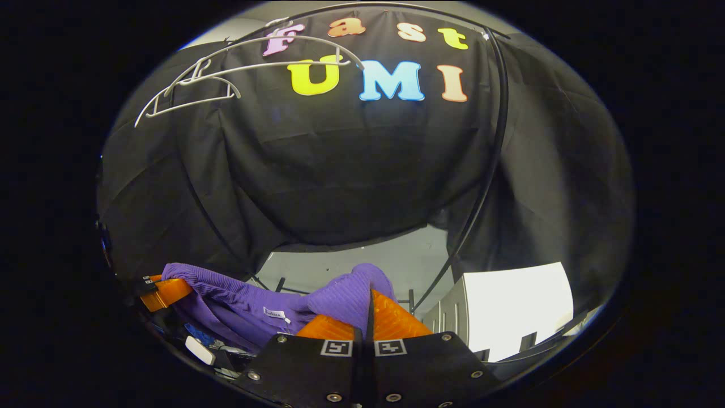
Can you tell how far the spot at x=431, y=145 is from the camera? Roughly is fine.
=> Looks like 0.97 metres.
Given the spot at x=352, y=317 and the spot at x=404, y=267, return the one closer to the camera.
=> Looks like the spot at x=352, y=317.
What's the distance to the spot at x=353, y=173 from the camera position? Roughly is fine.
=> Its depth is about 1.08 metres.
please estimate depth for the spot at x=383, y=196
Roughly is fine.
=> It's roughly 1.21 metres from the lens.
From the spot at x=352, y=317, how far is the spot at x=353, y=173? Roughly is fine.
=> Best guess: 1.04 metres.
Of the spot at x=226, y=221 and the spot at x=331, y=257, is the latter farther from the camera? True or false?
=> true
